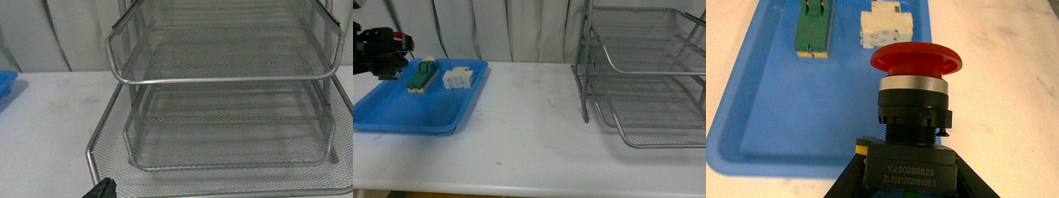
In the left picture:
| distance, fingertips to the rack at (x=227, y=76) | 11 in |
